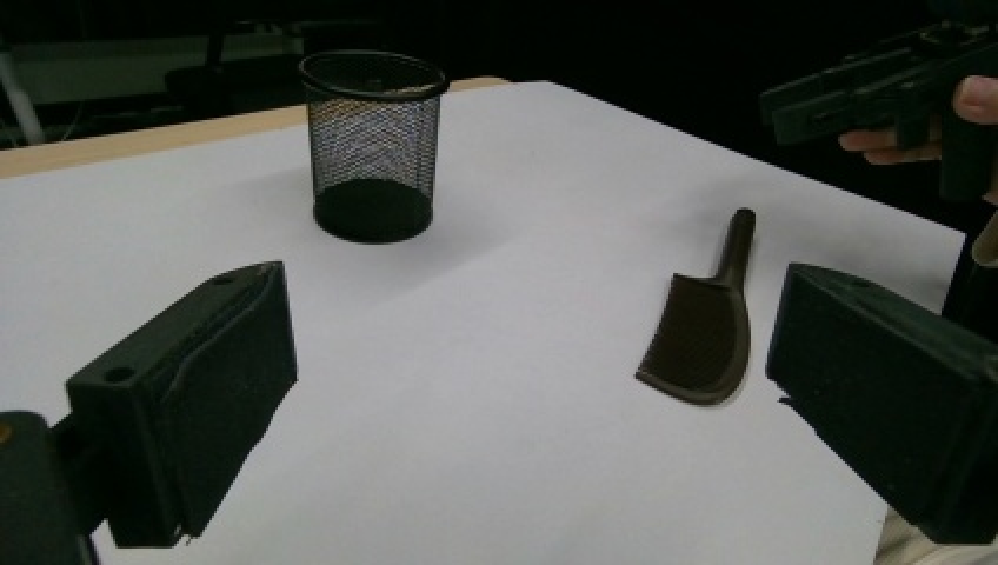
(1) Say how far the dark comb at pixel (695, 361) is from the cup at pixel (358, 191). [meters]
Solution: 0.220 m.
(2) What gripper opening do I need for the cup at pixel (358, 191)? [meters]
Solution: 0.075 m.
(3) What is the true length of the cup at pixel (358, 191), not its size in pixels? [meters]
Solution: 0.127 m.
